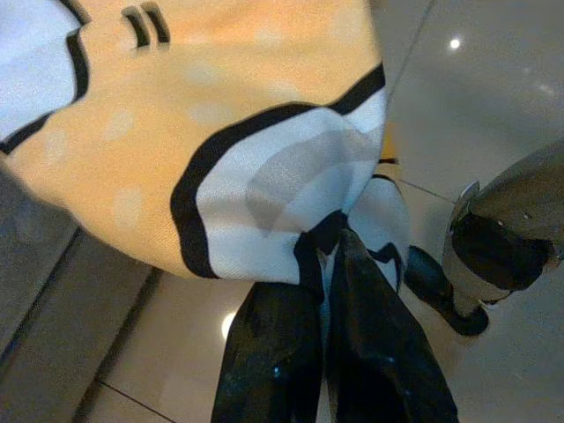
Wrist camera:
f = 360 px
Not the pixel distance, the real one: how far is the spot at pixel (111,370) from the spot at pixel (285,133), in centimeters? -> 69.0 centimeters
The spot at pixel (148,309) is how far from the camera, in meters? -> 0.642 meters
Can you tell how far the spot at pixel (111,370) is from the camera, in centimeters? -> 62.5 centimeters
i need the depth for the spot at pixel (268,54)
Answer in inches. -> 3.7 inches
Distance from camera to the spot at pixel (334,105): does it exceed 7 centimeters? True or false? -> true
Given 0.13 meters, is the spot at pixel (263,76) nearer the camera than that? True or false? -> true
